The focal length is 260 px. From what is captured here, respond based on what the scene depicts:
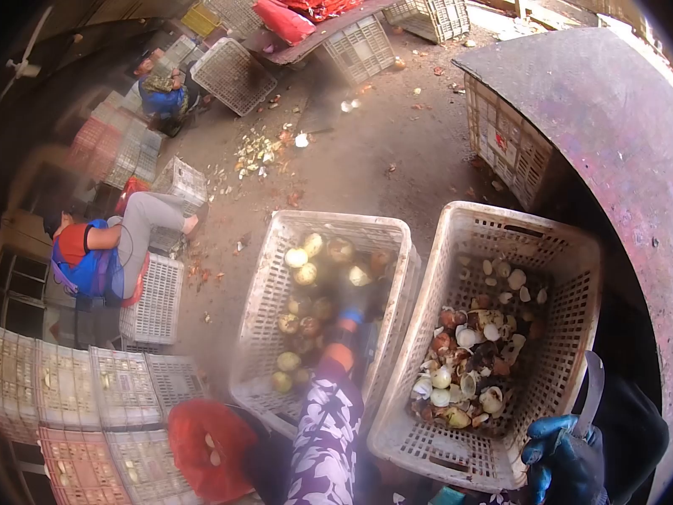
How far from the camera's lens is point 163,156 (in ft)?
7.166

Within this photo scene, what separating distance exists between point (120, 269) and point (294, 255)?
99.0 cm

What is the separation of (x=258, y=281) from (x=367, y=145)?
657mm

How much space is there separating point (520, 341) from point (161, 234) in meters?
1.811

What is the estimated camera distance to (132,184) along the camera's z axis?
4.758 feet

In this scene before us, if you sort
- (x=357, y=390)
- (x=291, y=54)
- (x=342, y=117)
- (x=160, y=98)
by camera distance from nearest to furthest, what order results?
(x=357, y=390) < (x=291, y=54) < (x=342, y=117) < (x=160, y=98)

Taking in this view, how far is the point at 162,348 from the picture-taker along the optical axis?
1203 millimetres

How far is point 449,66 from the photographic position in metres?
0.896

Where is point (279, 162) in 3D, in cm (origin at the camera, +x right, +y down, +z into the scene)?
(-27.0, -42.8, 116.0)

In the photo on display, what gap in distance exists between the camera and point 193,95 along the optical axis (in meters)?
1.661

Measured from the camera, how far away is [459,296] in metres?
0.644

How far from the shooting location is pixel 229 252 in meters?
1.149

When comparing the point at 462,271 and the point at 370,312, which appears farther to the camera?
the point at 462,271

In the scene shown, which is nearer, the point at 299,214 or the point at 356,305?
the point at 356,305

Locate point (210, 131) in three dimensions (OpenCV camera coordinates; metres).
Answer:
(-1.004, -0.981, 1.735)

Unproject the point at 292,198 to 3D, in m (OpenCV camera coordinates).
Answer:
(-0.184, -0.227, 1.058)

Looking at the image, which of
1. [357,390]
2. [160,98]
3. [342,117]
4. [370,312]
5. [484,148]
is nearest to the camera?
[357,390]

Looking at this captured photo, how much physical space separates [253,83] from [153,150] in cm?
183.9

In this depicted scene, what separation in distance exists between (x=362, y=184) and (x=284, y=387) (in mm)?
730

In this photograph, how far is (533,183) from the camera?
466 mm

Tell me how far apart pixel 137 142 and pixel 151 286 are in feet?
6.654

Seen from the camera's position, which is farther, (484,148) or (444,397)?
(484,148)

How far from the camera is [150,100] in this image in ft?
4.782
